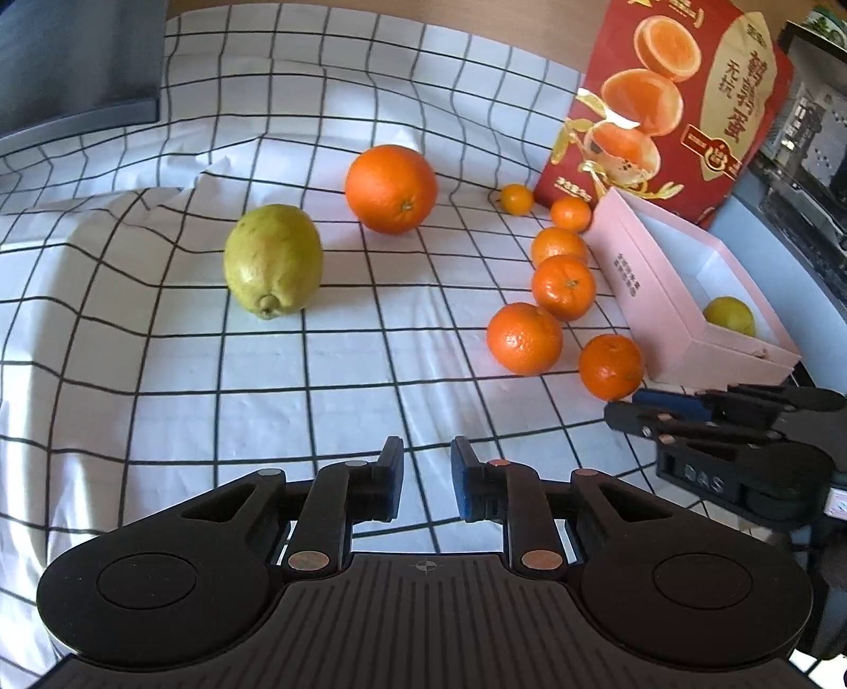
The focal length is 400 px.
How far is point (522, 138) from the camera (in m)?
0.40
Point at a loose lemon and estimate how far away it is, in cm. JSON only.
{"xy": [273, 261], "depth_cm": 18.2}
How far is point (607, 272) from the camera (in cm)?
34.3
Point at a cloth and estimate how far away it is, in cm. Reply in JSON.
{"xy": [159, 398], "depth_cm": 16.7}
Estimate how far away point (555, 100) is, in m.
0.37
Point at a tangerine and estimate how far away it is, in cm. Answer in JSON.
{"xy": [524, 338], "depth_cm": 21.2}
